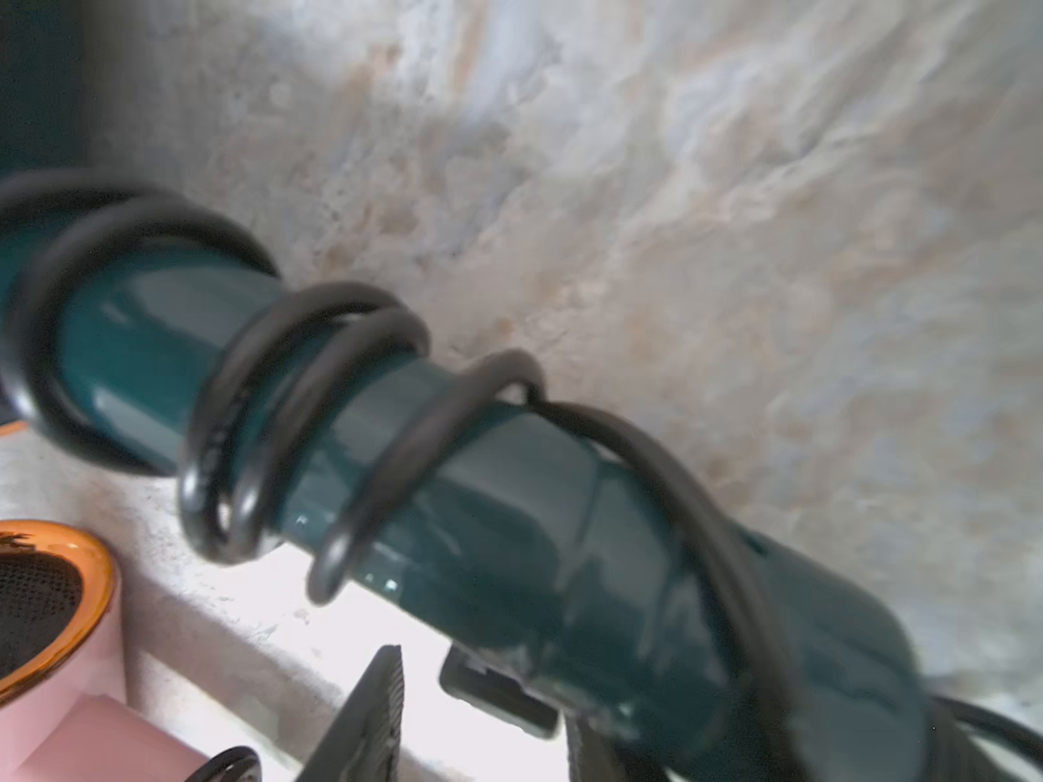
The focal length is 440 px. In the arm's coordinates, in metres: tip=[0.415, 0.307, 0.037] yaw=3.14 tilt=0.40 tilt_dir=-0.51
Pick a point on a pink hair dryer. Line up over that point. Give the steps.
Pink hair dryer: at (8, 739)
Where the gripper would land: (506, 612)
Gap right in the picture ≈ -0.137 m
Gap up in the picture ≈ -0.046 m
Picture right, in the arm's axes = (cos(yaw), sin(yaw)) = (cos(3.14), sin(3.14)) = (-1.000, 0.002)
Picture up, in the arm's axes = (-sin(yaw), cos(yaw)) = (-0.002, -1.000)
Move = gap right * picture right + gap up * picture up = -0.137 * (-1.000, 0.002) + (-0.046) * (-0.002, -1.000) = (0.137, 0.046) m
Target = tip + move = (0.415, 0.307) + (0.137, 0.046) = (0.552, 0.353) m
Distance to move = sqrt(0.137^2 + 0.046^2) = 0.145 m
Lined up before the move (within 0.02 m)? 0.145 >= 0.02, so no
